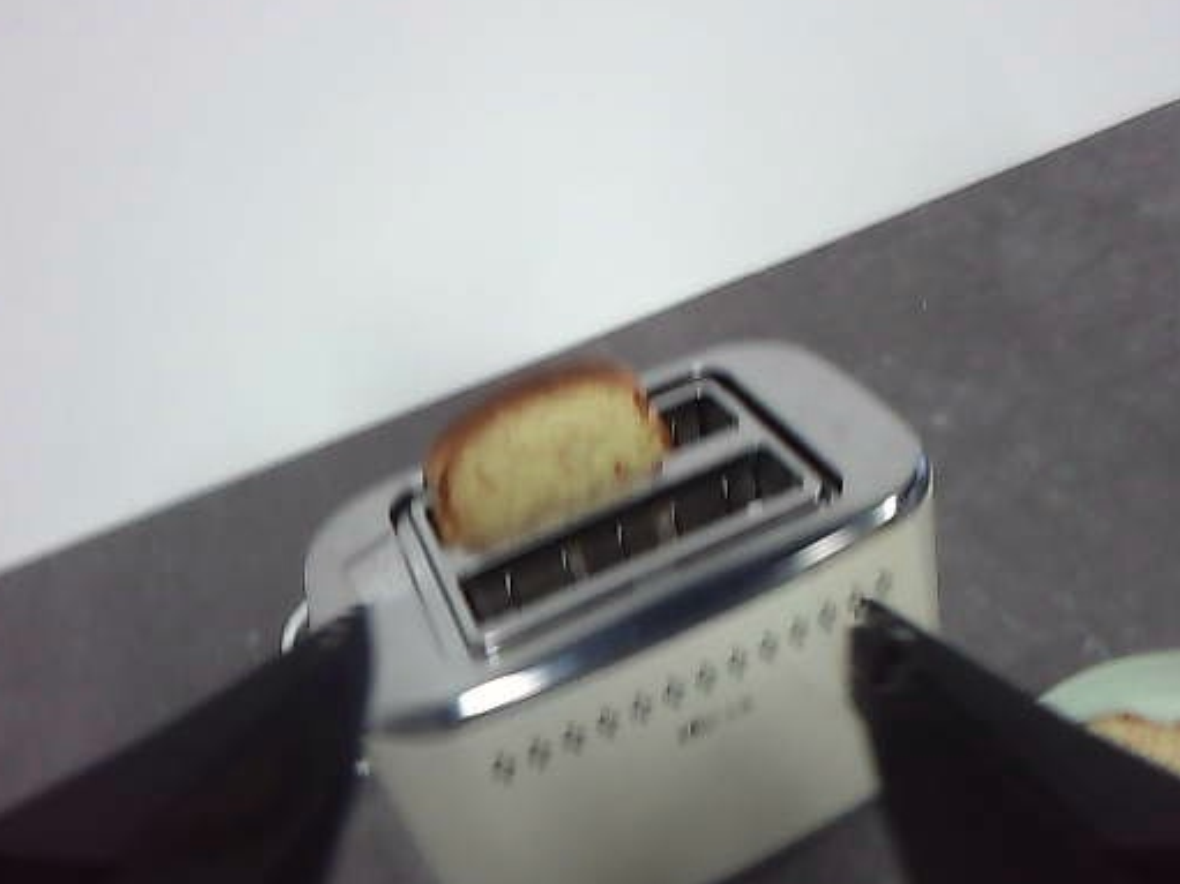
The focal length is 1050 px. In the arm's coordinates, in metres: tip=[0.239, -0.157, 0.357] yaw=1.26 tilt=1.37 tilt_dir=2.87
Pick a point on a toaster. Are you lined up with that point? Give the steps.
Toaster: pixel (666, 797)
Where the gripper would land if lowered straight down: below the picture
Offset right in the picture ≈ -0.024 m
Offset up in the picture ≈ 0.176 m
Picture right, in the arm's axes = (cos(yaw), sin(yaw)) = (cos(1.26), sin(1.26)) = (0.306, 0.952)
Picture up, in the arm's axes = (-sin(yaw), cos(yaw)) = (-0.952, 0.306)
Move = offset right × picture right + offset up × picture up = -0.024 × (0.306, 0.952) + 0.176 × (-0.952, 0.306) = (-0.175, 0.031) m
New position = tip + move = (0.239, -0.157) + (-0.175, 0.031) = (0.064, -0.126) m
Distance to move = √((-0.175)² + 0.031²) = 0.178 m
Lined up (within 0.02 m)? 0.178 ≥ 0.02, so no
